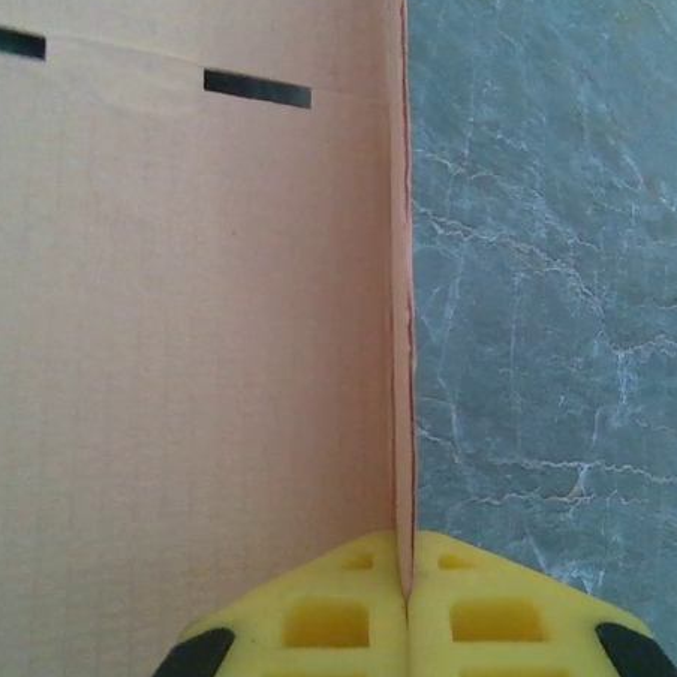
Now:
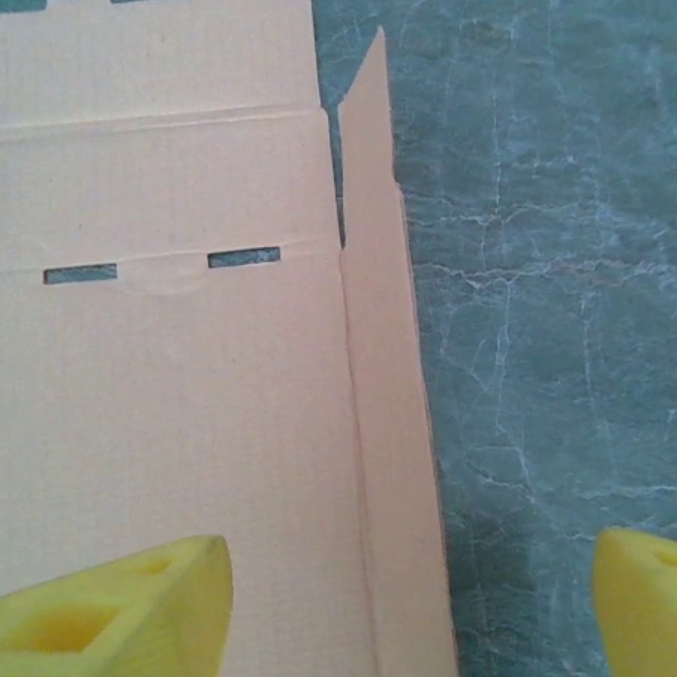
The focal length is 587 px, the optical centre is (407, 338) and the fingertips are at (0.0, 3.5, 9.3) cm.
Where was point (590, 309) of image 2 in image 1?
[521, 288]
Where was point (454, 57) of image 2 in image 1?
out of view
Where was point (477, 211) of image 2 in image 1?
[448, 157]
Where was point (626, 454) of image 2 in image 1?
[529, 429]
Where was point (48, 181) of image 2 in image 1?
out of view
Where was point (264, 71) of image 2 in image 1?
out of view
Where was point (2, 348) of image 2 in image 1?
out of view
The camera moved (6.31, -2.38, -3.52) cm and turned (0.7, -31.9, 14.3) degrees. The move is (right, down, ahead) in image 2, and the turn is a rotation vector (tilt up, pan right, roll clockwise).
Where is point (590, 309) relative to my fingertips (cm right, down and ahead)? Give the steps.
Match in image 1: (521, 288)
Lens distortion: small
With the camera's turn undone = (521, 288) rotated by (-0.7, 31.9, -14.3) degrees = (923, 194)
Parallax in x = 923 - 590 = 333 px
Pixels from centre = 923 - 407 = 516 px
Depth = (focal length × move right - pixels from centre × move ahead) / parallax = (587 × 6.31 - 516 × (-3.52)) / 333 = (3703.97 - (-1816.32)) / 333 = 5520.29 / 333 = 16.6 cm
Right of the camera = (x - centre x) × depth / focal length = (590 - 407) × 16.6 / 587 = 5.2 cm
Down from the camera = (y - centre y) × depth / focal length = (309 - 338) × 16.6 / 587 = -0.8 cm
From the fingertips = (right, down, depth) - fingertips = (5.2, -0.8, 16.6) - (0.0, 3.5, 9.3) = (5.2, -4.3, 7.3) cm
Between the fingers? no
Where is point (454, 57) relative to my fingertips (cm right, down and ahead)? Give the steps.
Match in image 1: out of view, so can't triangulate
Depth by eye ≈ 18.4 cm
Right of the camera = (x - centre x) × depth / focal length = (454 - 407) × 18.4 / 587 = 1.5 cm
Down from the camera = (y - centre y) × depth / focal length = (57 - 338) × 18.4 / 587 = -8.8 cm
From the fingertips = (right, down, depth) - fingertips = (1.5, -8.8, 18.4) - (0.0, 3.5, 9.3) = (1.5, -12.3, 9.1) cm
Between the fingers? no
